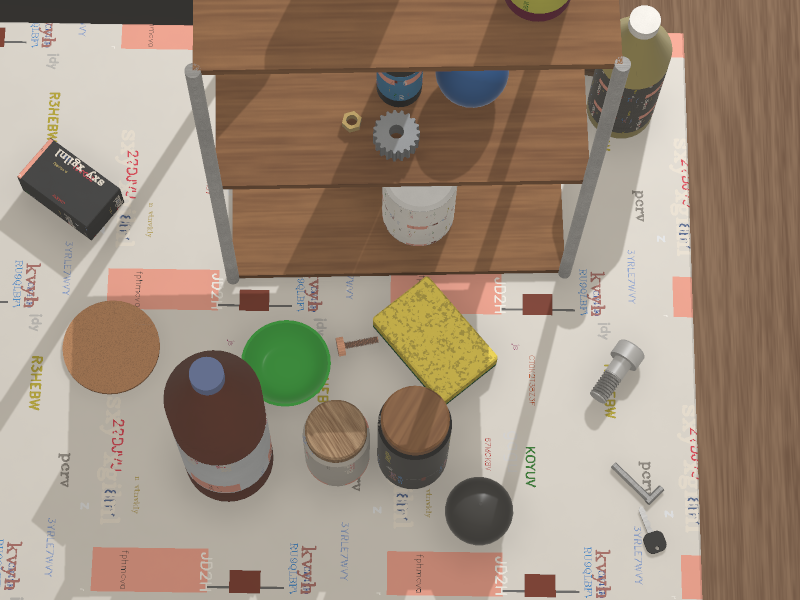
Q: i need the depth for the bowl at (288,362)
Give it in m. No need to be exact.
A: 2.1 meters.
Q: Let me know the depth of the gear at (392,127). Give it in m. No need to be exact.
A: 1.9 meters.
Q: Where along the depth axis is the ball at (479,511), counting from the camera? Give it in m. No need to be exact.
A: 2.0 meters.
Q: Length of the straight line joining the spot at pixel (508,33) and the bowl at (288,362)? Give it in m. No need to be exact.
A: 0.6 meters.
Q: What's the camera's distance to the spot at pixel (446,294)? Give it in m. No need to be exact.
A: 2.1 meters.
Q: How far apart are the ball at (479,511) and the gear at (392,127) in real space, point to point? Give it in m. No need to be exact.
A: 0.4 meters.
